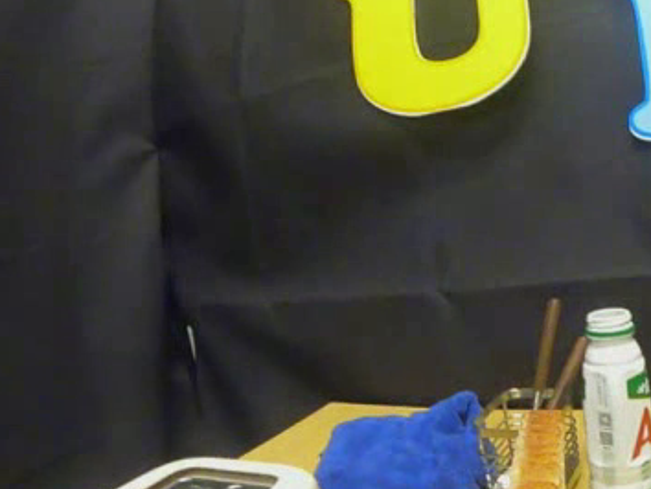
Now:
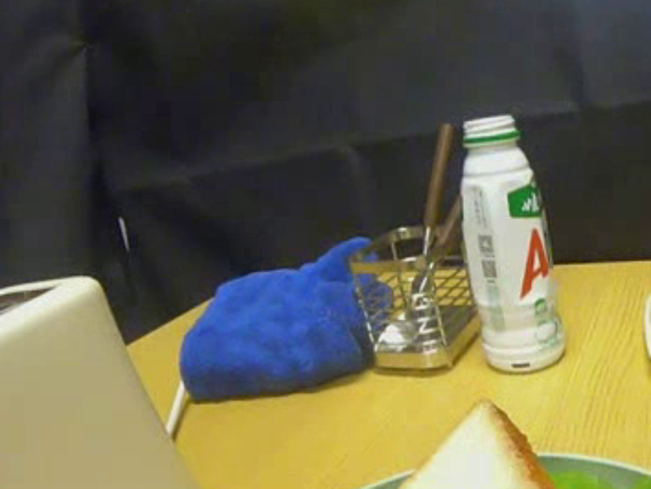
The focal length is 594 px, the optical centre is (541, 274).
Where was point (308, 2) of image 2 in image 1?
[394, 140]
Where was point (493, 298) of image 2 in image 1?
[607, 461]
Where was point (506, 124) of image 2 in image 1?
[624, 319]
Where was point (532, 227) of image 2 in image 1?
[644, 406]
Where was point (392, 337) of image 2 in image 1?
[505, 482]
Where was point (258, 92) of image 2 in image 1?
[346, 227]
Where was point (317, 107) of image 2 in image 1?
[406, 248]
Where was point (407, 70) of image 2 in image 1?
[497, 222]
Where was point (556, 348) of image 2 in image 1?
out of view
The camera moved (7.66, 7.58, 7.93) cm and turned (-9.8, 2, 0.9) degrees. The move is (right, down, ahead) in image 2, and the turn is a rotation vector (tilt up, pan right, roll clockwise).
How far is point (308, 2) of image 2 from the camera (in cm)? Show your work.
In image 1: (394, 140)
Lens distortion: too large to triangulate
Depth ≈ 66.4 cm
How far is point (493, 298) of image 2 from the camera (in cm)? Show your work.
In image 1: (607, 461)
Lens distortion: too large to triangulate
Depth ≈ 43.2 cm
